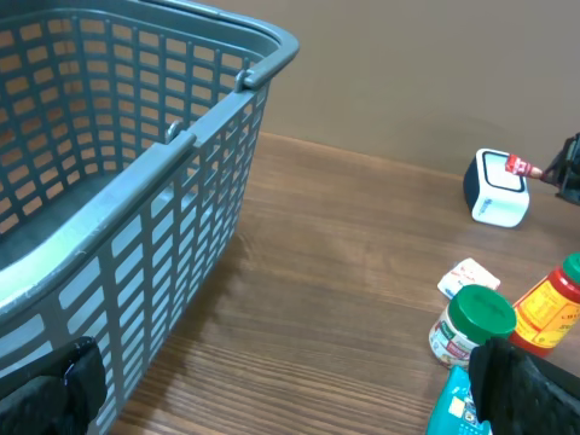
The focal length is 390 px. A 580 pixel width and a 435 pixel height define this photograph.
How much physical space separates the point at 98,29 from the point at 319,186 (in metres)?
0.40

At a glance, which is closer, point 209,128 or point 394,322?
point 209,128

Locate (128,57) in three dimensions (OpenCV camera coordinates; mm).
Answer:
(-201, -200, 489)

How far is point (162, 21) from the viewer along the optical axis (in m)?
0.44

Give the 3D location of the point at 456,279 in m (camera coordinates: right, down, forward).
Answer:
(0.228, 0.085, 0.534)

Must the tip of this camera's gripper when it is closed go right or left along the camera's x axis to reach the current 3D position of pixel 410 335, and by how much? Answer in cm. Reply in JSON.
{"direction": "right", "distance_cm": 14.9}

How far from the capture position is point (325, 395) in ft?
1.33

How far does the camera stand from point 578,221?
2.451 ft

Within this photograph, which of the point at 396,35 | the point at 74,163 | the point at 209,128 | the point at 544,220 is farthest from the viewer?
the point at 544,220

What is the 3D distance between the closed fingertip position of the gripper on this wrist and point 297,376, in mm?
350

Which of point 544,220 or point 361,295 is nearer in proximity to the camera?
point 361,295

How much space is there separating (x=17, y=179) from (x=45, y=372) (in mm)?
501

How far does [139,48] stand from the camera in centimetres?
46.0

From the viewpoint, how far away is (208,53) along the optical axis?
17.80 inches

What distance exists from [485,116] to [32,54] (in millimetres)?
716

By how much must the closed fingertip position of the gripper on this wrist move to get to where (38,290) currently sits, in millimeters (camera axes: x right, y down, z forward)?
(-85, -9, 37)

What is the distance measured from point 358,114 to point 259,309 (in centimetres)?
46.2

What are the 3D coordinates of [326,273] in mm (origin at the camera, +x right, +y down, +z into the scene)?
(51, 77, 537)

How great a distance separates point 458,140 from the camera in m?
0.77

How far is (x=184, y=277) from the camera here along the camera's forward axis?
0.35 m

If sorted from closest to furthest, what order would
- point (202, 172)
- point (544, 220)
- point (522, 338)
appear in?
point (202, 172) < point (522, 338) < point (544, 220)

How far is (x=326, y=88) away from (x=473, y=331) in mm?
513

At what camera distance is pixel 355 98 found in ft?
2.46

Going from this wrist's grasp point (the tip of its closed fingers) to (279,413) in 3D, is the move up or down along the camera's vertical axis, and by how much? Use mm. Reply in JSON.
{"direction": "down", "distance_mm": 159}

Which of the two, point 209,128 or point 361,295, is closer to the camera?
point 209,128

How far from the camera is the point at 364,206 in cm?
67.4

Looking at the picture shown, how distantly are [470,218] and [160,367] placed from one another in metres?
0.56
